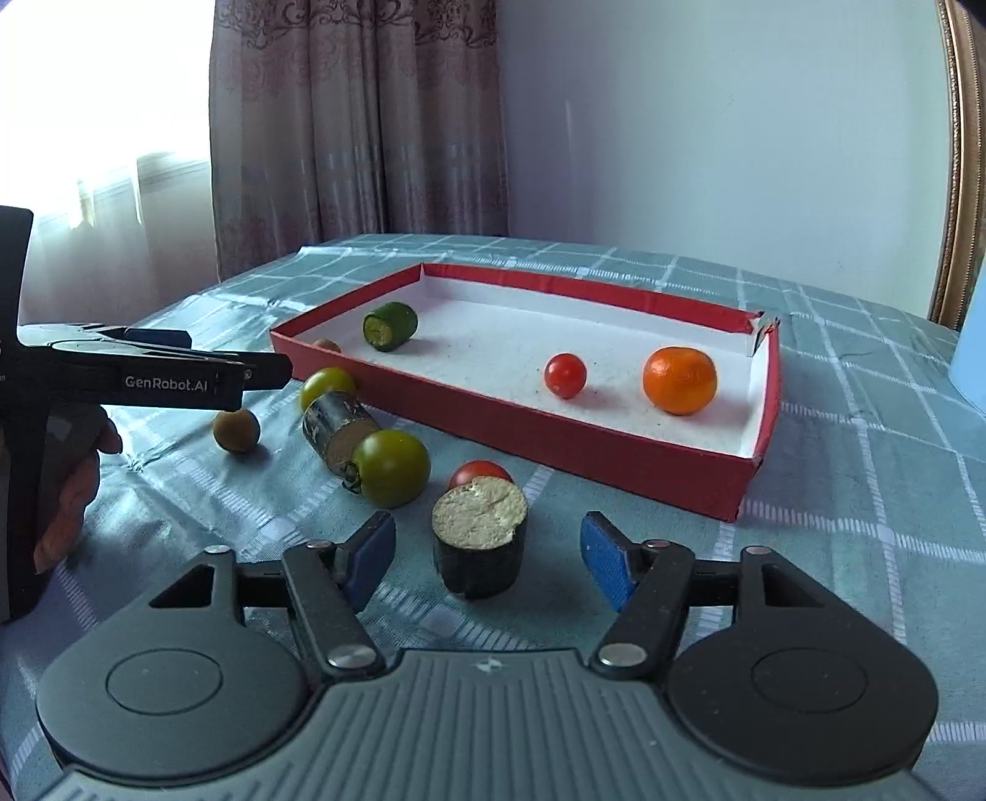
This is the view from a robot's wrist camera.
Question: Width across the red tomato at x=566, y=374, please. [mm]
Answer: 26 millimetres.

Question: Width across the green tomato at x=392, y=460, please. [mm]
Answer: 32 millimetres.

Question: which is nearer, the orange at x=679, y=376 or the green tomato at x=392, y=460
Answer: The green tomato.

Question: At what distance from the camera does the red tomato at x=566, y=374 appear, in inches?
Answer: 10.5 inches.

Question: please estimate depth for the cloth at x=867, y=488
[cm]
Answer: 18.5 centimetres.

